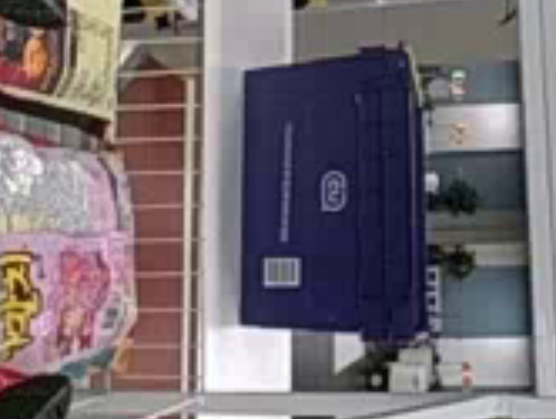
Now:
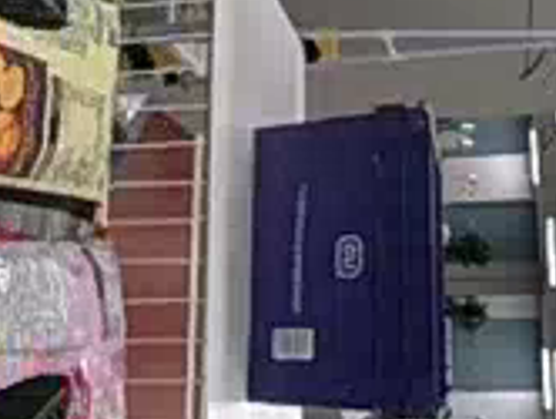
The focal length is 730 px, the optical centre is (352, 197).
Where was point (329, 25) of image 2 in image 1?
out of view
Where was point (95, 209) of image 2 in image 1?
[105, 127]
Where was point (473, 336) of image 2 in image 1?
[462, 283]
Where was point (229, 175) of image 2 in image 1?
[221, 114]
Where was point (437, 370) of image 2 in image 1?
[416, 300]
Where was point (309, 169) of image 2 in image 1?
[295, 108]
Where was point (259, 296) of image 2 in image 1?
[249, 229]
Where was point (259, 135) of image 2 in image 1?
[248, 76]
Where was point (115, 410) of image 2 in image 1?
[128, 292]
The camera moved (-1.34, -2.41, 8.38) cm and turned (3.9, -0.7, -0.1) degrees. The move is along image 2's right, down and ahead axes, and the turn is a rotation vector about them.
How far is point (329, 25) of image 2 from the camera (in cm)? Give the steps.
Match in image 1: out of view, so can't triangulate
Depth ≈ 234.1 cm
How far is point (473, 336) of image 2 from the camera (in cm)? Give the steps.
Match in image 1: (462, 283)
Lens distortion: small
Corrected for the turn = (462, 283) rotated by (-3.9, 0.7, 0.1) degrees = (472, 334)
Parallax in y = 334 - 336 = -2 px, too small to triangulate
Depth ≈ 903.8 cm
